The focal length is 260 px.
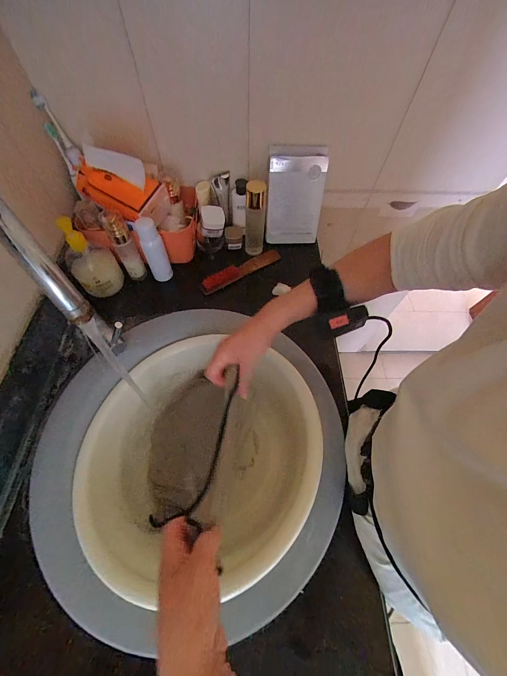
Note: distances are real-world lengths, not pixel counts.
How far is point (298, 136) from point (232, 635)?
0.794m

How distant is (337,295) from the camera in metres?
0.353

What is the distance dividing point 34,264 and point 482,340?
37.0 cm

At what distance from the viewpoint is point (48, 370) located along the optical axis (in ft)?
1.553

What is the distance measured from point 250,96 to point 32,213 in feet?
1.530

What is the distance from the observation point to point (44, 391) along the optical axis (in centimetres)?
46.2

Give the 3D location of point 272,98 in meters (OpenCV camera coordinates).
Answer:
(0.029, -0.360, 0.396)

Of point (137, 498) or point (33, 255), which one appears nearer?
point (33, 255)

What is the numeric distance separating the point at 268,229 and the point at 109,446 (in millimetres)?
570

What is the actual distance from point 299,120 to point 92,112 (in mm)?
487

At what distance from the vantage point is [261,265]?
0.628m

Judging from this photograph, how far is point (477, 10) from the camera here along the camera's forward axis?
0.434 meters

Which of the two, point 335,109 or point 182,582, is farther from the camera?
point 335,109

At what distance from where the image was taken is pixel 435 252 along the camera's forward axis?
0.271 metres

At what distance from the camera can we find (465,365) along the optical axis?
0.690ft

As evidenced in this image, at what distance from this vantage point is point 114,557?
33.3 centimetres

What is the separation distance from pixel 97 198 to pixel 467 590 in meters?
0.717

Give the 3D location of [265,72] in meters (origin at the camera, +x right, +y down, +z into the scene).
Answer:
(0.015, -0.349, 0.347)

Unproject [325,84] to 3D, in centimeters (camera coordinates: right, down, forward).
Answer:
(9.8, -34.7, 36.1)

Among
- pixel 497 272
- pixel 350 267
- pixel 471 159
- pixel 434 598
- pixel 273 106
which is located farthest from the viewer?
pixel 471 159

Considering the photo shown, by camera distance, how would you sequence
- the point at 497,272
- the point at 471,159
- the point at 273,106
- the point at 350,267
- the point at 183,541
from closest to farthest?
the point at 497,272 → the point at 183,541 → the point at 350,267 → the point at 273,106 → the point at 471,159

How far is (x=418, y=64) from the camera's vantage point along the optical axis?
1.410 ft

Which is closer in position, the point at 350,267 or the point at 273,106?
the point at 350,267
